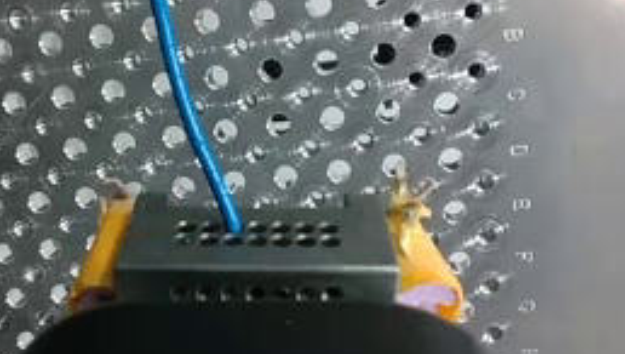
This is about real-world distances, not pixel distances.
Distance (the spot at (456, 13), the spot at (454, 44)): 0.011 m.
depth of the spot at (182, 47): 0.262 m.
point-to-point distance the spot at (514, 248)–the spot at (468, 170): 0.035 m.
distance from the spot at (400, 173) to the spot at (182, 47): 0.092 m.
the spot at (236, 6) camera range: 0.257 m.
